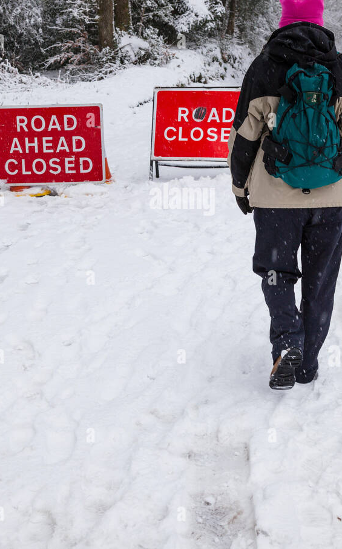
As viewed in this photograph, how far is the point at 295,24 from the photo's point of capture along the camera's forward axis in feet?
9.81

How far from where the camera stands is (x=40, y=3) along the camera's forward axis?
2034 cm

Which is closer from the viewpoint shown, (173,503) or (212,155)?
(173,503)

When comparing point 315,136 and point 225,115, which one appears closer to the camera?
point 315,136

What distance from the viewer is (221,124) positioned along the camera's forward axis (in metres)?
8.14

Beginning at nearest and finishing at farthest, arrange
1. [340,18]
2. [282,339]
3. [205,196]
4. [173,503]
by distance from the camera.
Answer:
[173,503] → [282,339] → [205,196] → [340,18]

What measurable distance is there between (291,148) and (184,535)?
1838mm

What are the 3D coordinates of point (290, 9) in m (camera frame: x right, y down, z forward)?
(0.61, -1.36, 3.05)

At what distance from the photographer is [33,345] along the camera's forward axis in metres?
4.29

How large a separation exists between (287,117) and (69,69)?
16833 millimetres

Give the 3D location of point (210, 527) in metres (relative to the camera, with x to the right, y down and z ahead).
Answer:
(0.17, 1.06, 2.66)

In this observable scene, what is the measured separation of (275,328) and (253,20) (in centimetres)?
2571

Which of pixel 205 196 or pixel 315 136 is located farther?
pixel 205 196

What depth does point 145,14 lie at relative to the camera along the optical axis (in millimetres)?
20777

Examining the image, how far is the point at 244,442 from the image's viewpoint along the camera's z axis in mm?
3191

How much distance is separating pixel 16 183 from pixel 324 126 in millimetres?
5726

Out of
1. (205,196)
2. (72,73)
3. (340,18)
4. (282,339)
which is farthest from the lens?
(340,18)

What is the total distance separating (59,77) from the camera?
16.1 m

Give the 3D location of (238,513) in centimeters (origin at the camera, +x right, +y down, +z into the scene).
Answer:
(29, 103, 272)

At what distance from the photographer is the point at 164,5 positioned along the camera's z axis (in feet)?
69.6

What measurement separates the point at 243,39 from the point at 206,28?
4503 millimetres

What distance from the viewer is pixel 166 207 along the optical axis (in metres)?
7.38

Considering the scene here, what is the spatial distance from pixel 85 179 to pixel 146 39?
1369cm
